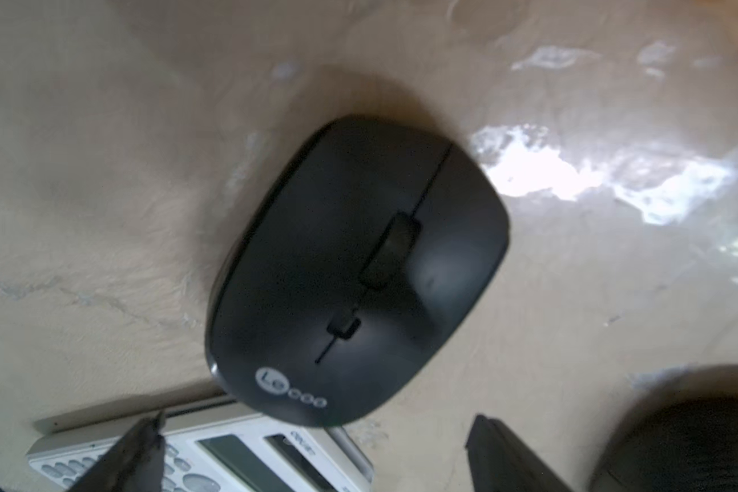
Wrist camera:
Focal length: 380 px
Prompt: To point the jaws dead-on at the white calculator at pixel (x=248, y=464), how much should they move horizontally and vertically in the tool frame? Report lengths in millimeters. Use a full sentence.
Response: To center the white calculator at pixel (x=248, y=464) on the tool axis, the gripper moves 34 millimeters left and 76 millimeters down.

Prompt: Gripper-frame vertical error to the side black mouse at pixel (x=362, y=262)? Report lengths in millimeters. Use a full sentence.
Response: For the arm to point straight at the side black mouse at pixel (x=362, y=262), its up/down shift in the tool frame is 41 millimeters up.

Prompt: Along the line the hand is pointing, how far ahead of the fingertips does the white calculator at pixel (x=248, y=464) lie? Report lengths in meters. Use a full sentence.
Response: The gripper's remaining advance to be level with the white calculator at pixel (x=248, y=464) is 0.042 meters.

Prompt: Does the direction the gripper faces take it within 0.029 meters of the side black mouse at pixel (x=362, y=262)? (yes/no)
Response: No

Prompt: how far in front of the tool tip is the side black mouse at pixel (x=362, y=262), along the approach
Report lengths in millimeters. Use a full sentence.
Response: The fingertips would draw level with the side black mouse at pixel (x=362, y=262) after a forward move of 11 millimeters.

